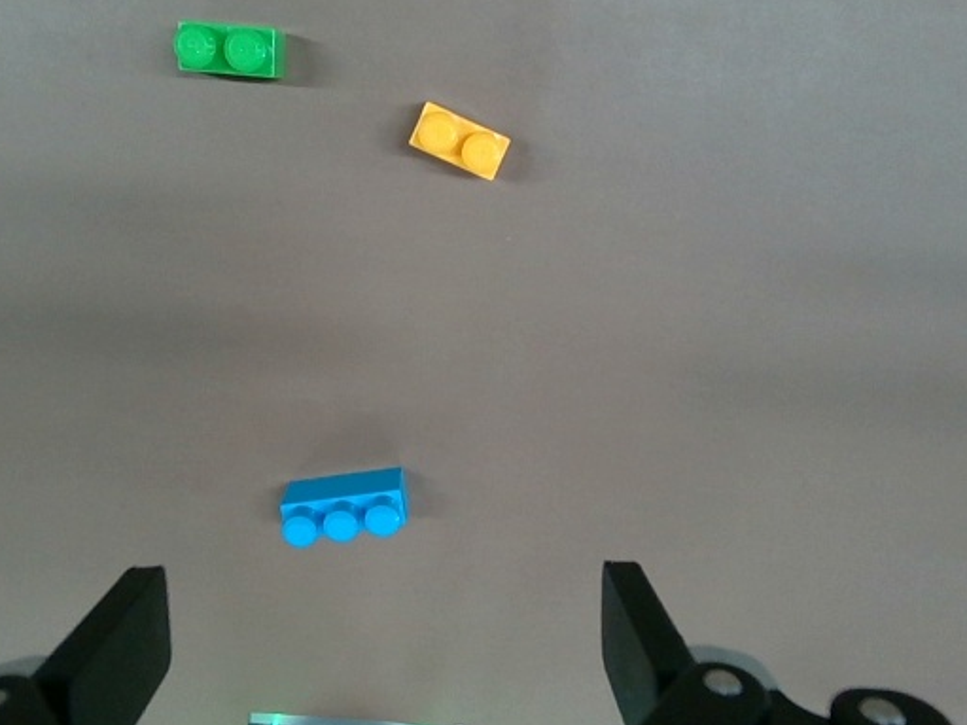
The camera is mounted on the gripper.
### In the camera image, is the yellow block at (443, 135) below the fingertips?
No.

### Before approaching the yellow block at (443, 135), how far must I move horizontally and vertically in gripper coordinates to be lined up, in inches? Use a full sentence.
In the end effector's frame, pointing the fingers straight at the yellow block at (443, 135) calls for a shift of 0.6 in to the right and 5.6 in up.

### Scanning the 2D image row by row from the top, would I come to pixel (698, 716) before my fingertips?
No.

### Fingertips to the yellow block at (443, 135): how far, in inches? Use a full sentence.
The distance separating the yellow block at (443, 135) from the fingertips is 14.2 in.

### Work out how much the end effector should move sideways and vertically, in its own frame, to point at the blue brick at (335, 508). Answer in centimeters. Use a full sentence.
The alignment correction needed for the blue brick at (335, 508) in the tool frame is 6.6 cm to the left and 13.0 cm down.

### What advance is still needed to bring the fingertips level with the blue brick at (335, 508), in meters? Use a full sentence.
Only counting the approach direction, the blue brick at (335, 508) is forward of the fingertip plane by 0.381 m.

